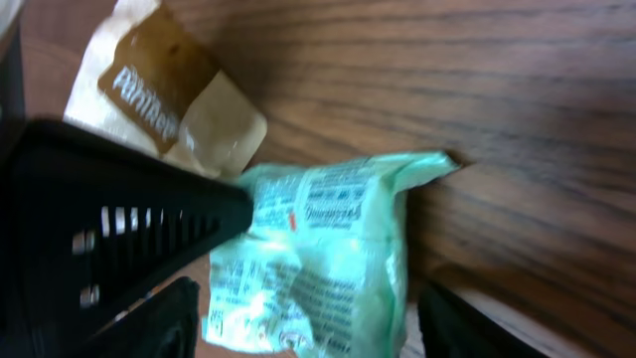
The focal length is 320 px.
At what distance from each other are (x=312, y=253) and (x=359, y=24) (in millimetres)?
84

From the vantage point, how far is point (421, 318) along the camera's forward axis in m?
0.094

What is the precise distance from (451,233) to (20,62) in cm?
52.8

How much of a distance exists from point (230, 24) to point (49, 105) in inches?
12.31

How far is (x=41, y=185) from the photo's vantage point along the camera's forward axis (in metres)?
0.082

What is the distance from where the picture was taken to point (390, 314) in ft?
0.309

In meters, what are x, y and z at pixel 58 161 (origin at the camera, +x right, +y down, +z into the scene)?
(-0.069, -0.004, 0.086)

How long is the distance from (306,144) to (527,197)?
82 mm

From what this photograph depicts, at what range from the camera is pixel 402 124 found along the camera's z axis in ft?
0.365

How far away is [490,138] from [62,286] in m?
0.135

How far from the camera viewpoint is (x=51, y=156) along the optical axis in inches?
3.39

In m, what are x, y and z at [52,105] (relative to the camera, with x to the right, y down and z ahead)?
(-0.282, -0.077, 0.342)

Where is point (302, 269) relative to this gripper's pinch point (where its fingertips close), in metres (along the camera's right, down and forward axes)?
(-0.004, -0.002, 0.020)

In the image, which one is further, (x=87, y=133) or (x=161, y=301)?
(x=87, y=133)

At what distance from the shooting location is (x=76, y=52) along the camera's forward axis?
0.940 ft

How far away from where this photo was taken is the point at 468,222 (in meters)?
0.101

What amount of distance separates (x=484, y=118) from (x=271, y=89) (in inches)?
3.53

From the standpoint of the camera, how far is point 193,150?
0.174 meters

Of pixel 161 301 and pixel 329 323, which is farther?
pixel 329 323

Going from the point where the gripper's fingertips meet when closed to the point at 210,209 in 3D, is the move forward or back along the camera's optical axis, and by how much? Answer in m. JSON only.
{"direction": "forward", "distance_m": 0.028}

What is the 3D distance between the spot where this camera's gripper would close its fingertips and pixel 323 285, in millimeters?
12

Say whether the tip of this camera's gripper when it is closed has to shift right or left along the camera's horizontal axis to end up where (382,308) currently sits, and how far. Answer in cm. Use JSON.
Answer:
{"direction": "right", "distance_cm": 2.0}

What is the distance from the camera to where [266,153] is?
0.153 m

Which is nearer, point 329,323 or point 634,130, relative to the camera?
point 634,130

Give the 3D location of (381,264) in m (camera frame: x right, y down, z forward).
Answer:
(0.019, 0.025, 0.093)
